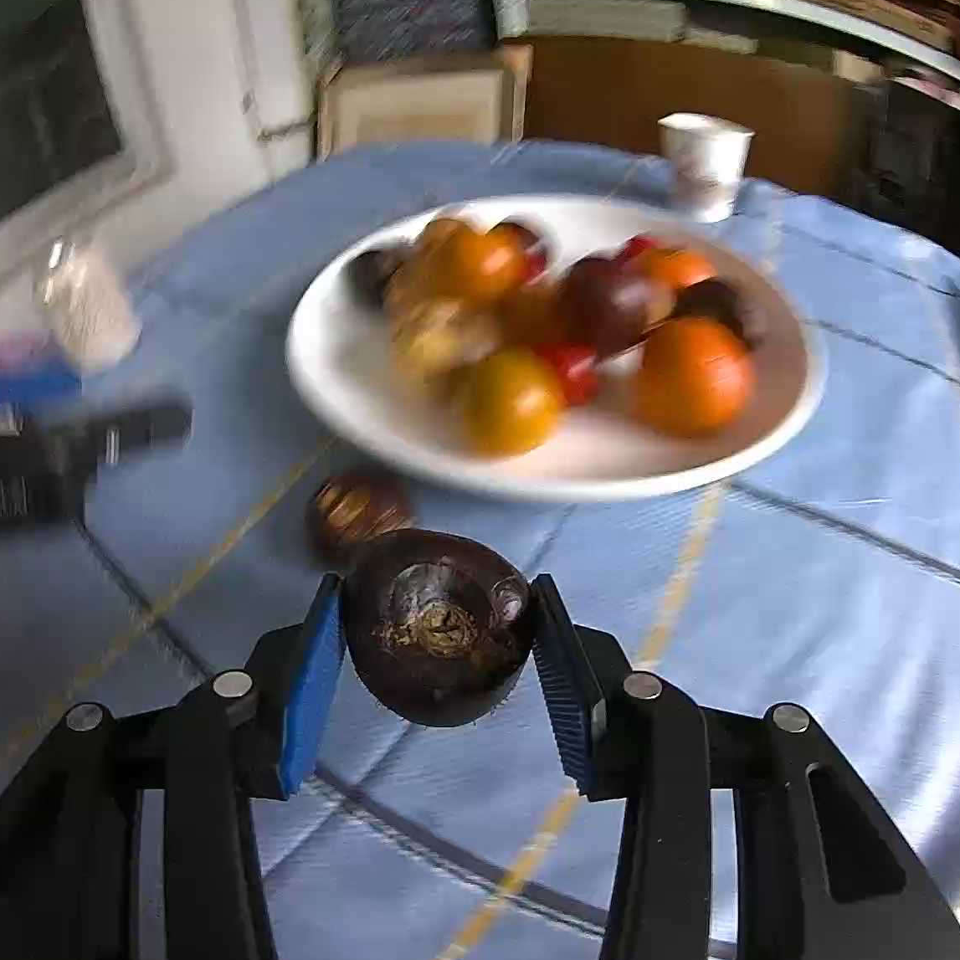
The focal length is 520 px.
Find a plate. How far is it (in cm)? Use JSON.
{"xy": [602, 455], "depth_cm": 19.3}
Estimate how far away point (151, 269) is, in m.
0.41
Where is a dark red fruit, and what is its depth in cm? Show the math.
Position in the image: (434, 610)
Endpoints: (345, 582), (520, 669)
Size in the image = sqrt((520 - 345)^2 + (669 - 582)^2) = 195 px
Real size: about 4.4 cm
Depth = focal length * real size / size in the image = 520 * 4.4 / 195 = 11.7 cm
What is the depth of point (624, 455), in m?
0.19
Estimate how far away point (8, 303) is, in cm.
82.3
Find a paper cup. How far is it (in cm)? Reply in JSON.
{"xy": [709, 149], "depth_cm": 31.7}
